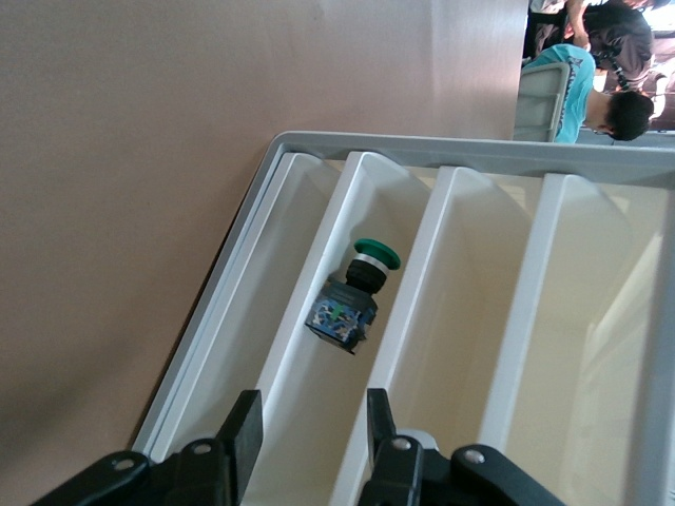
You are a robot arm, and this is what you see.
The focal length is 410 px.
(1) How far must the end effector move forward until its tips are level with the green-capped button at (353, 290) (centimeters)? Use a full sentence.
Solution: Along the gripper's pointing direction, the green-capped button at (353, 290) lies ahead of the fingertips by 12.0 cm.
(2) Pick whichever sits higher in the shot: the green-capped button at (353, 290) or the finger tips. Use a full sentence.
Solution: The green-capped button at (353, 290) is higher in the shot.
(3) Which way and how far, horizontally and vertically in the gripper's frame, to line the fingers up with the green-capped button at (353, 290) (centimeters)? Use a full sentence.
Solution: To center the green-capped button at (353, 290) on the tool axis, the gripper moves 1.9 cm right and 2.9 cm up.
